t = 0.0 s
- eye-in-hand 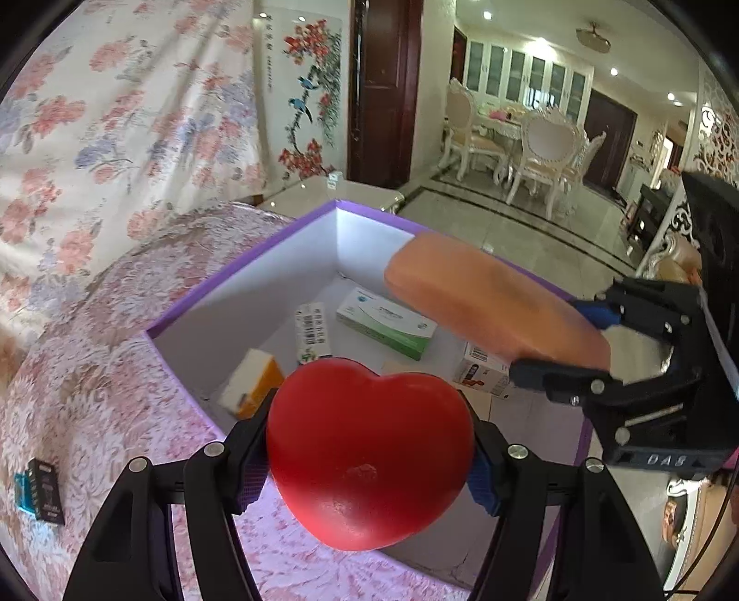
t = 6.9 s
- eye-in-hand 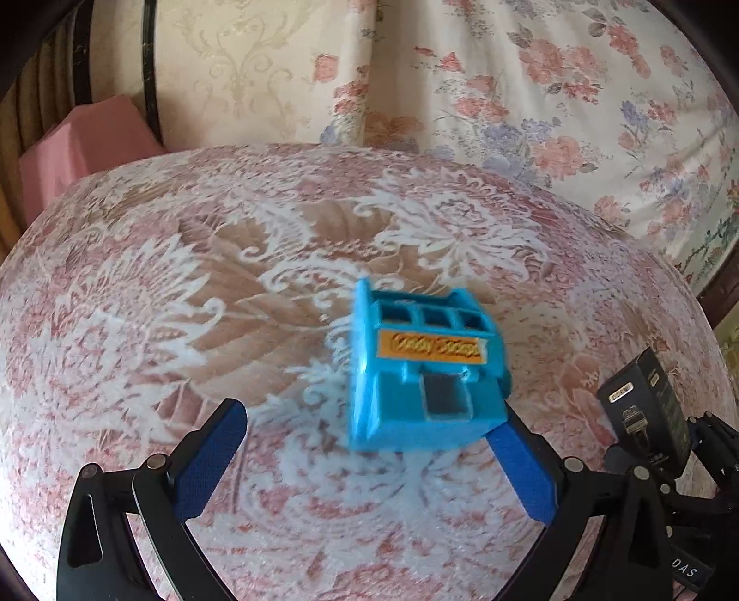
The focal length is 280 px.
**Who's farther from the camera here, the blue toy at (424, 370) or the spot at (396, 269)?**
The spot at (396, 269).

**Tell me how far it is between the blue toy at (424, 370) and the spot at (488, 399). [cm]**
Approx. 2.5 centimeters.

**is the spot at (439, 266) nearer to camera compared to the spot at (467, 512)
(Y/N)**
N.

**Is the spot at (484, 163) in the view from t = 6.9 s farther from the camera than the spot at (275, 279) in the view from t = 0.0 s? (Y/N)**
Y.

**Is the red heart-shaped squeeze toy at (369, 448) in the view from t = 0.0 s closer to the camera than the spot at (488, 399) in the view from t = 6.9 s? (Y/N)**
Y.

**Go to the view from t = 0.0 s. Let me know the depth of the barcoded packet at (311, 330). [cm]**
Approx. 27.9 centimeters.

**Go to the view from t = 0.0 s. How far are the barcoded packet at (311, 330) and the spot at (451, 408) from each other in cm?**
Approx. 21.9 centimeters.

